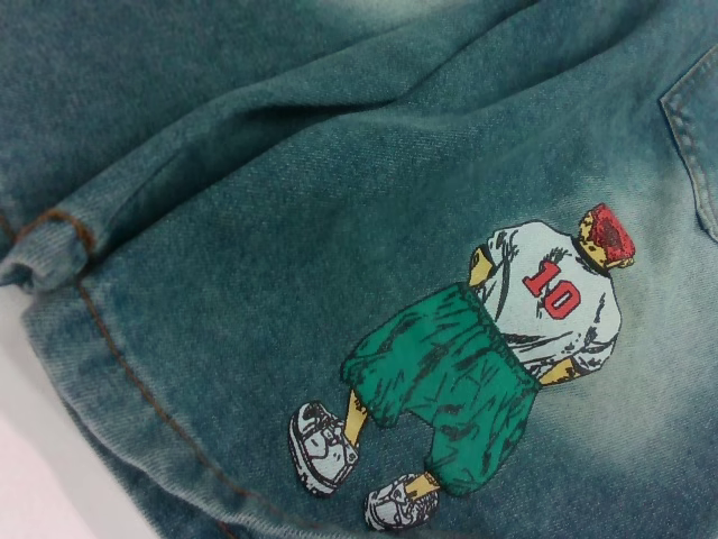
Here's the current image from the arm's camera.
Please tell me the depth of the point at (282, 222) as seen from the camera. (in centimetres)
20.0 cm
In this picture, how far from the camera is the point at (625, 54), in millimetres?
263 mm
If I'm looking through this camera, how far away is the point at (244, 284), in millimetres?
200 mm
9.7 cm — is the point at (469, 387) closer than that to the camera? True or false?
False
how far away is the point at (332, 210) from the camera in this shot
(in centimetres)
20.8 cm
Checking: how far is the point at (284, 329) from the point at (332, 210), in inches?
1.5 in
